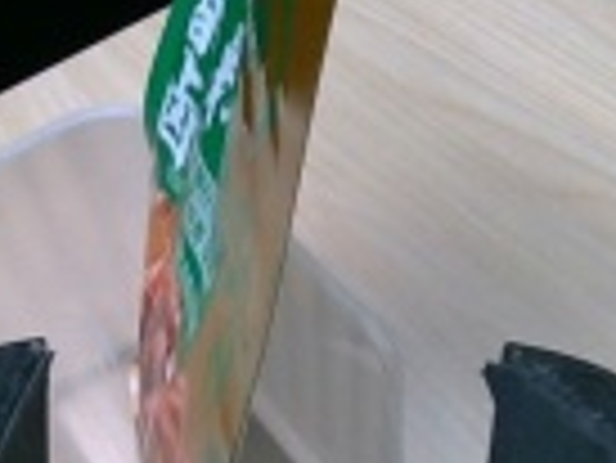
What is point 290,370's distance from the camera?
0.275 metres

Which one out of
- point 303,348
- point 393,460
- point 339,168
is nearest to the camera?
point 393,460

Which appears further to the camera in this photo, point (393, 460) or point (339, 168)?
point (339, 168)

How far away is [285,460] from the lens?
0.299 metres

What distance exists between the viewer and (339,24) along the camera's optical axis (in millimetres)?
449

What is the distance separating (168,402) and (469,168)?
20.4 cm

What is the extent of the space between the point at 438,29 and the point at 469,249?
0.412ft

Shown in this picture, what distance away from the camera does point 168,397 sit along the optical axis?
0.206 m

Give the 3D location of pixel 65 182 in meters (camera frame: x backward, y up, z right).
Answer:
(-0.286, 0.015, -0.072)

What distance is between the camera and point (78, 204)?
0.293 m

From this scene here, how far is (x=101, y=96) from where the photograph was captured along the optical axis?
1.416 ft

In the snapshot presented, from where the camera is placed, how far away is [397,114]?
405 mm

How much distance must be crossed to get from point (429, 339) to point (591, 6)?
184 mm

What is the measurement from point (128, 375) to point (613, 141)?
0.197m

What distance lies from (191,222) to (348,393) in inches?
2.41

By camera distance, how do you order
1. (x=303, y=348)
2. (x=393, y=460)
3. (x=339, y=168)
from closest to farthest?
(x=393, y=460)
(x=303, y=348)
(x=339, y=168)

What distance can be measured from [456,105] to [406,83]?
24mm

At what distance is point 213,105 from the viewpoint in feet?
0.690

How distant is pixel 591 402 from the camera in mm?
91

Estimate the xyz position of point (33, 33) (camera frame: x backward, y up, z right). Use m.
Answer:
(-0.874, 0.177, -0.247)

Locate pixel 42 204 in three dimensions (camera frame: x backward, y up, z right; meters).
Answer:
(-0.284, 0.008, -0.079)
